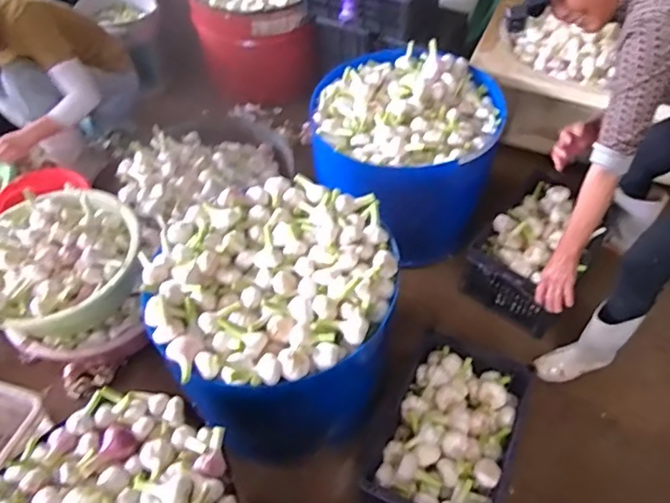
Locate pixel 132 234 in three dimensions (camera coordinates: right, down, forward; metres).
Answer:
(-0.544, -0.046, 1.479)

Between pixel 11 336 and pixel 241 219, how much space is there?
0.644 meters

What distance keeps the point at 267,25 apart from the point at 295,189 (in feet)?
3.346

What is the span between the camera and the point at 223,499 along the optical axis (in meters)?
0.949

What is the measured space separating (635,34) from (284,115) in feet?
4.789

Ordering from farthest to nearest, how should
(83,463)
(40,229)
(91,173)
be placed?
(91,173)
(40,229)
(83,463)

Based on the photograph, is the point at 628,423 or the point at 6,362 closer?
the point at 628,423

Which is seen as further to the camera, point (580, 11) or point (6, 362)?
point (6, 362)

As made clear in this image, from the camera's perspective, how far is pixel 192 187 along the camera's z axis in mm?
1765

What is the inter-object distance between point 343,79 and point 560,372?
1.101 m

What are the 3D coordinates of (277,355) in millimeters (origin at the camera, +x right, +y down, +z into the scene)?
(-116, 211, 1112)

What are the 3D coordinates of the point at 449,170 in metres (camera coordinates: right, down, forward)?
(0.329, -0.233, 1.542)

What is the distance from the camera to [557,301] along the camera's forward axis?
1.241 meters

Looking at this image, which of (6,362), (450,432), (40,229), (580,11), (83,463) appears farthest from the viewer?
(6,362)

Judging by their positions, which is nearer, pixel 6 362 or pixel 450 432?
pixel 450 432

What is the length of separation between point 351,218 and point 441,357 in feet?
1.409

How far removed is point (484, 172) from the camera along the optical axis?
162.2cm

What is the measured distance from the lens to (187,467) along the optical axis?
38.92 inches

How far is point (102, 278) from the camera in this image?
1374mm

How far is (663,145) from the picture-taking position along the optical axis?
5.035 feet

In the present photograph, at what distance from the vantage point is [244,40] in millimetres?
2136

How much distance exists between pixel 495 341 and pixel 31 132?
1.585m

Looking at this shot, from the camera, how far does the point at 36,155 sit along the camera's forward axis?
1.864 metres
